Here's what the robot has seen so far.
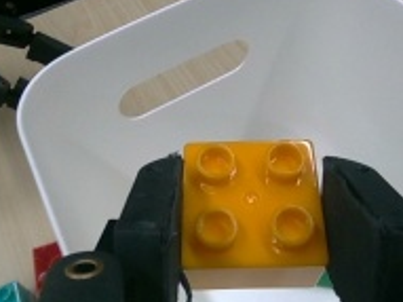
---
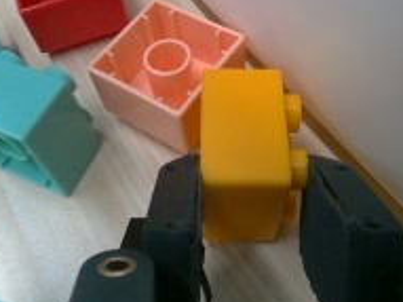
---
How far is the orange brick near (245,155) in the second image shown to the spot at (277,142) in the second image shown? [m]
0.007

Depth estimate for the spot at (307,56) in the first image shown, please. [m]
0.278

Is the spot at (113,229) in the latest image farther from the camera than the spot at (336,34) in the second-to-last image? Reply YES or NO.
NO

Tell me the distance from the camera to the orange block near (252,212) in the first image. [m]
0.099

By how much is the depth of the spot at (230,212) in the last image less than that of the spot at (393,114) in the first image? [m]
0.157

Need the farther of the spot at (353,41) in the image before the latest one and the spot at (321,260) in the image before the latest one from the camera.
spot at (353,41) in the image before the latest one

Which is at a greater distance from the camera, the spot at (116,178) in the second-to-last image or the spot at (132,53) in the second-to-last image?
spot at (116,178) in the second-to-last image

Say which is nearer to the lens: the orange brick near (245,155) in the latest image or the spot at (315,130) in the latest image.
orange brick near (245,155) in the latest image

